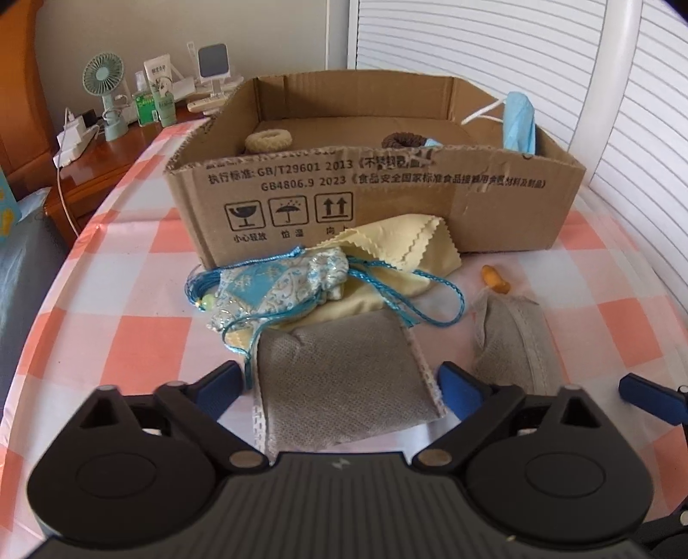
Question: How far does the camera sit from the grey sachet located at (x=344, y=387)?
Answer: About 13.1 centimeters from the camera.

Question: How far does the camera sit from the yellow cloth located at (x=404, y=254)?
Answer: About 16.4 centimeters from the camera.

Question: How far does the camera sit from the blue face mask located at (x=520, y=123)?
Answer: About 17.7 centimeters from the camera.

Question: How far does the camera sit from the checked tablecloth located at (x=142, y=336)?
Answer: About 16.6 centimeters from the camera.

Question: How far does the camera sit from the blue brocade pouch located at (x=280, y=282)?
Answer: About 15.6 centimeters from the camera.

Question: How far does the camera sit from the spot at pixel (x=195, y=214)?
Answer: About 16.0 centimeters from the camera.

